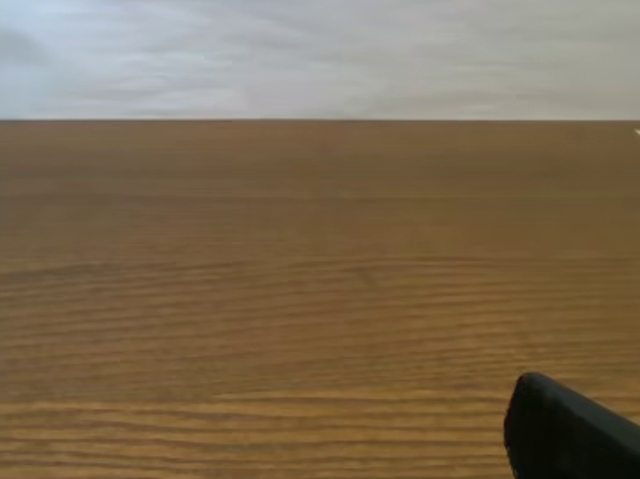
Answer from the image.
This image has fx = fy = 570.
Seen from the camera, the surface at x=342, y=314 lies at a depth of 15 in.
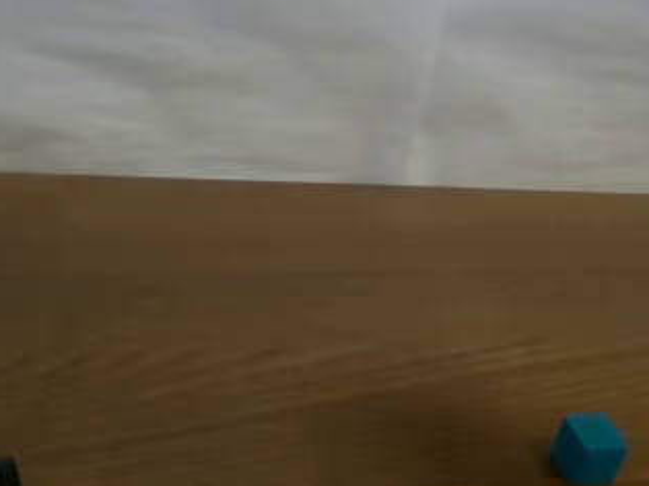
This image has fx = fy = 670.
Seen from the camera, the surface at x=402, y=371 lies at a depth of 16 in.
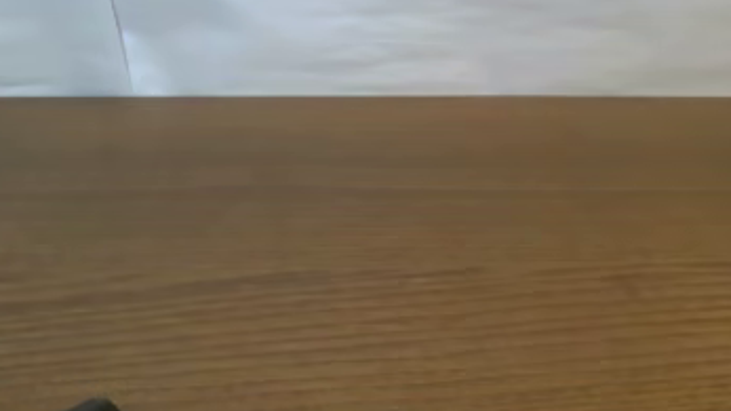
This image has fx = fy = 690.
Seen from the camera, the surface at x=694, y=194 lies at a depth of 18 in.
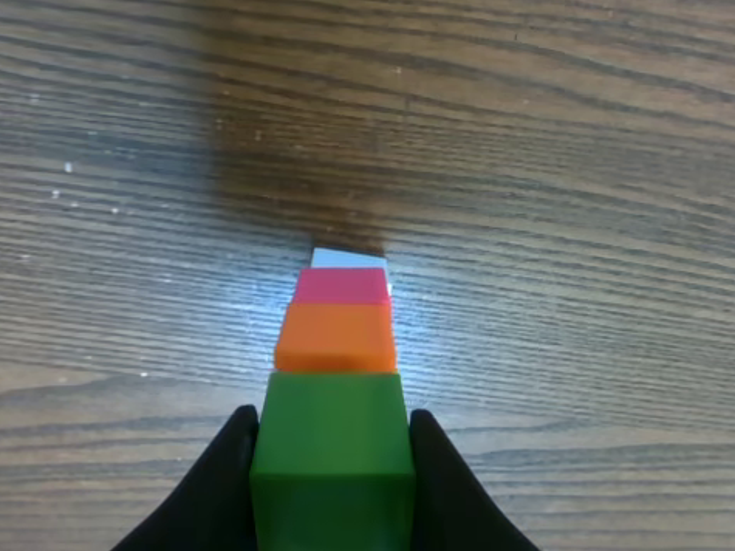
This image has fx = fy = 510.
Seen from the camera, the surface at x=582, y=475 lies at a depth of 9 in.
